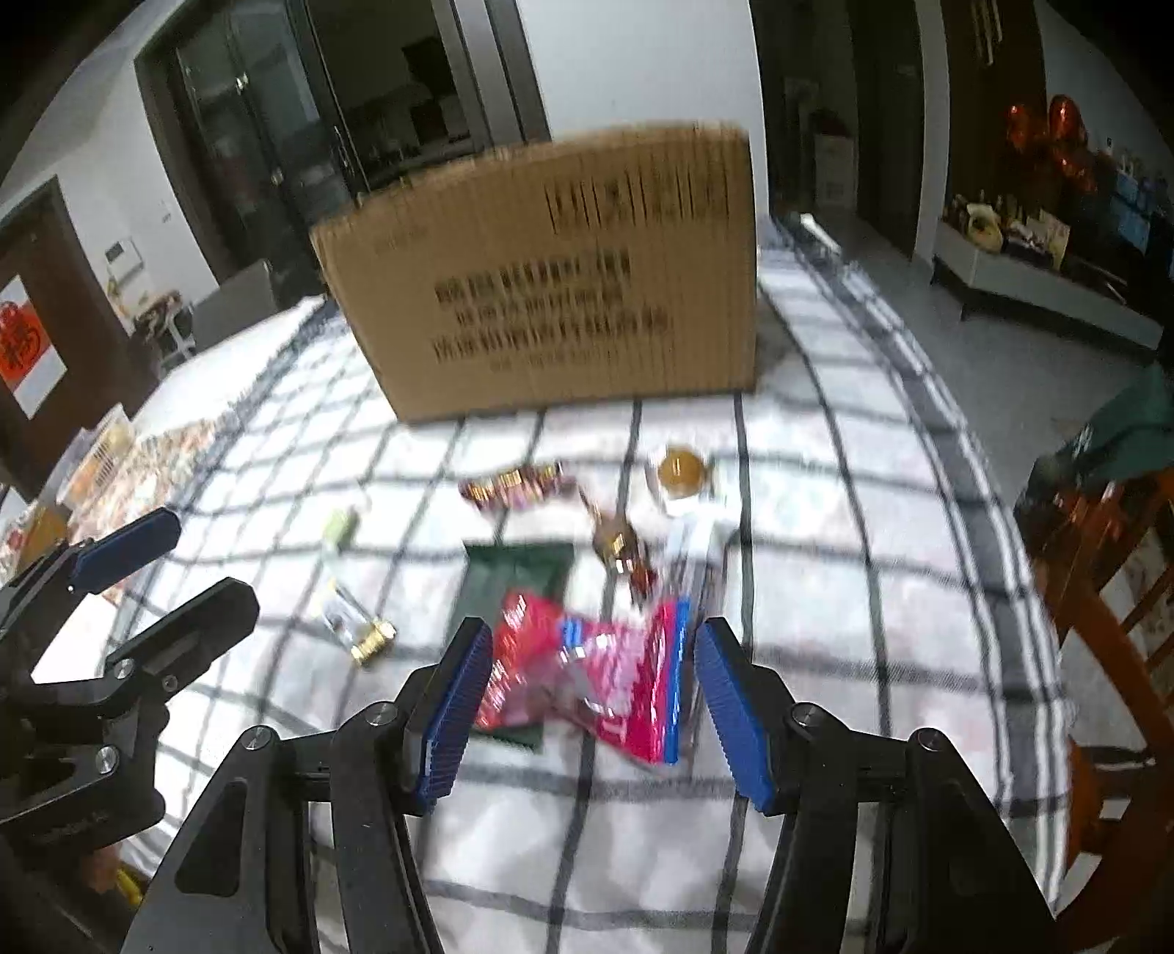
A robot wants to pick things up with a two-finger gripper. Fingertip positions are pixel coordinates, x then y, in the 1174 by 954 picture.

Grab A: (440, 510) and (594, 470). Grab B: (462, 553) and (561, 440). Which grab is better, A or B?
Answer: A

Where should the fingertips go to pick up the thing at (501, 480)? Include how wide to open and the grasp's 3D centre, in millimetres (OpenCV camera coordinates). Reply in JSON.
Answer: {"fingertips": [[442, 504], [593, 480]], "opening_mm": 86, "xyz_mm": [-42, -7, 240]}

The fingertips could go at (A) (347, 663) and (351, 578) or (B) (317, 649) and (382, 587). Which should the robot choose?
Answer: B

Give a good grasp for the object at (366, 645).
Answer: [[324, 648], [373, 591]]

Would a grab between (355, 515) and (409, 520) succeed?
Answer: No

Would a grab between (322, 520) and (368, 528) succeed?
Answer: Yes

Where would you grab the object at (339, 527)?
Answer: [[319, 531], [362, 532]]

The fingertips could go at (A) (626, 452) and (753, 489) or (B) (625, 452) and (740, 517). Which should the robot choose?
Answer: A

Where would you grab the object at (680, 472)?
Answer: [[643, 459], [728, 494]]

